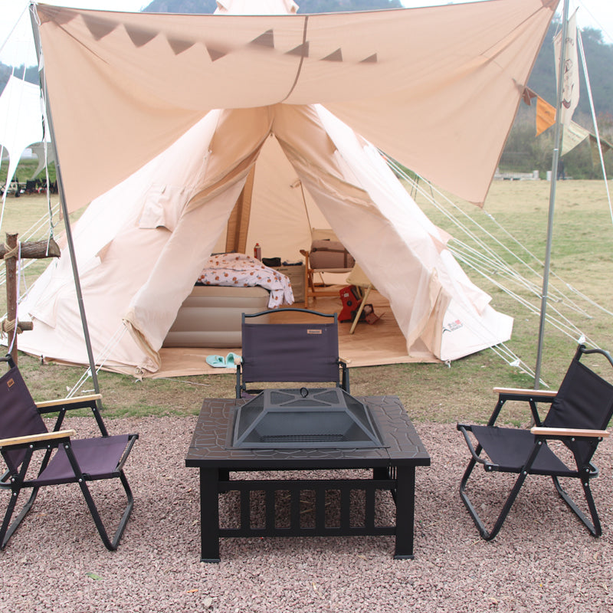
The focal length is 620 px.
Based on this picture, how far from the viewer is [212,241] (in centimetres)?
470

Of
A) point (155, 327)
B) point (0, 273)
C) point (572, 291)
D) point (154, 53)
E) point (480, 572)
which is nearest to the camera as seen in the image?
point (480, 572)

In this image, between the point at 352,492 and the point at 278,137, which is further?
the point at 278,137

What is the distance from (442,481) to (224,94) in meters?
2.35

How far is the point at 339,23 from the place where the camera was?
287 centimetres

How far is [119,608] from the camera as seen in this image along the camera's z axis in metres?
2.18

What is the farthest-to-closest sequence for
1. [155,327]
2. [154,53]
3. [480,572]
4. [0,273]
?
[0,273], [155,327], [154,53], [480,572]

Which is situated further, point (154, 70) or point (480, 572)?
point (154, 70)

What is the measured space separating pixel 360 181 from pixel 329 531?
3125mm

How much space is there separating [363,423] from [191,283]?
8.01 feet

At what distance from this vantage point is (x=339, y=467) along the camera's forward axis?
235cm

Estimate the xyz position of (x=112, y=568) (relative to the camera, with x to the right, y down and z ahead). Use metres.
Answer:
(-0.75, 1.02, 2.41)

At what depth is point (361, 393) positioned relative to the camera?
4.27m

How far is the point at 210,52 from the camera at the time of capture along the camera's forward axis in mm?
2979

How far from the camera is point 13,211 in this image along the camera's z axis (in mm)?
15867

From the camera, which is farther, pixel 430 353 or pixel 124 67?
pixel 430 353

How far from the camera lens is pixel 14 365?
2.76 meters

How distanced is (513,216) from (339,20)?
1473 centimetres

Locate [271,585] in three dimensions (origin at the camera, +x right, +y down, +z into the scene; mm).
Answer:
(-130, 1040, 2314)

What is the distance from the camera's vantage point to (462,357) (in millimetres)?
5078

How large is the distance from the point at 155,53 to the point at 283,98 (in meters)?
0.90

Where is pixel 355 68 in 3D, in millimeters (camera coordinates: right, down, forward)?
(257, -1235, 3219)

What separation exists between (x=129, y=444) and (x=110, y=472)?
0.26 metres
